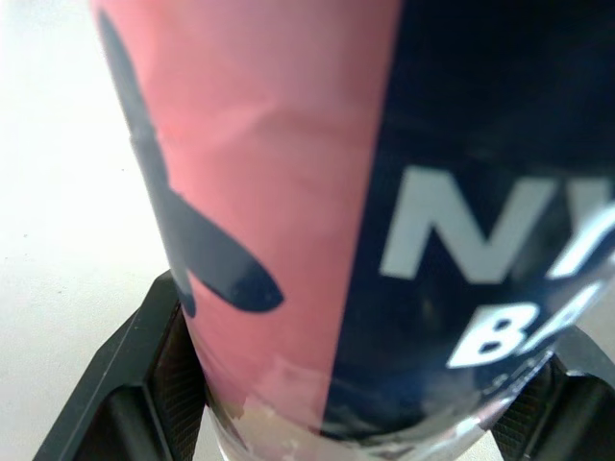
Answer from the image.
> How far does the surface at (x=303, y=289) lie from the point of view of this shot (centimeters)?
about 4.5 cm
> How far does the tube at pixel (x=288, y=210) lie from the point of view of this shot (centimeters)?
about 4.0 cm
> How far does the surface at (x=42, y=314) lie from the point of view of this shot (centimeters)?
about 11.1 cm
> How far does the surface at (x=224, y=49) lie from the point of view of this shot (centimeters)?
about 3.5 cm
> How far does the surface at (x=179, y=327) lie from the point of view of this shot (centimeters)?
about 6.5 cm
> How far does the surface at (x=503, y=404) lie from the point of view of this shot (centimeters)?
about 6.1 cm
